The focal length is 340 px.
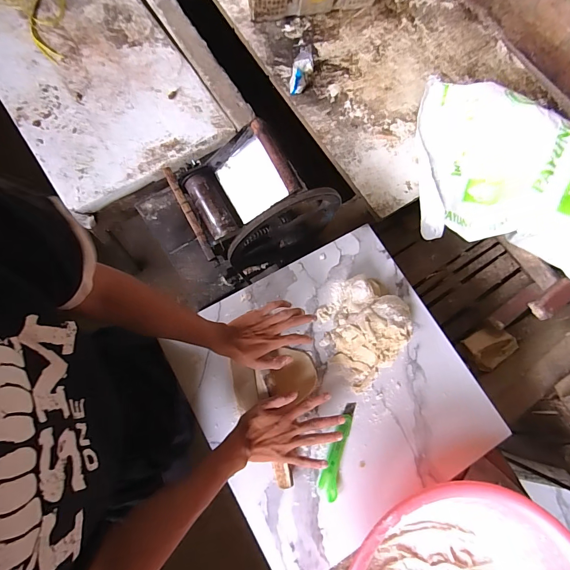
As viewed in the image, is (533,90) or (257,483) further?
(533,90)

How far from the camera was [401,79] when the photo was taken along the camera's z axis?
1113mm

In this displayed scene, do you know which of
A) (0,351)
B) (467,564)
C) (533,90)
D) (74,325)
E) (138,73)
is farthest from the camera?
(533,90)

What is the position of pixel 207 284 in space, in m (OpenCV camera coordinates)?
(-0.204, 0.002, 0.883)

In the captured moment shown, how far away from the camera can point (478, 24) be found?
120.6 centimetres

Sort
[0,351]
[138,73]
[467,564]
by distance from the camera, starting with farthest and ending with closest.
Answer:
1. [138,73]
2. [467,564]
3. [0,351]

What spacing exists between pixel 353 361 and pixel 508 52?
124.0cm

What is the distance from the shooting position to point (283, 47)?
1.081 metres

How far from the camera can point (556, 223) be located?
0.858 m

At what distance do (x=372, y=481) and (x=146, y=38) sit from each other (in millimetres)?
1334

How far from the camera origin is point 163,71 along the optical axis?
3.444 ft

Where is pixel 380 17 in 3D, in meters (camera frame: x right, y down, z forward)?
(0.313, -0.879, 1.170)

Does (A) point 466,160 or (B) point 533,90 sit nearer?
(A) point 466,160

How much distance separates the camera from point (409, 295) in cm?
69.2

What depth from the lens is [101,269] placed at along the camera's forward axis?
0.388 metres

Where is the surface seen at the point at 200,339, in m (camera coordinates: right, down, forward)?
(-0.135, 0.087, 0.529)

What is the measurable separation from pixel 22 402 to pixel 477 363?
1124 mm

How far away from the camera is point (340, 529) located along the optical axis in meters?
0.560

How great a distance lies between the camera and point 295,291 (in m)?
0.674

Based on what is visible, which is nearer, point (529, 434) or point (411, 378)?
point (411, 378)

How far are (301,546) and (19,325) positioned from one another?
21.84 inches

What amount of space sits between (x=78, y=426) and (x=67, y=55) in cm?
116.3

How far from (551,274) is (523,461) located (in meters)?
0.556
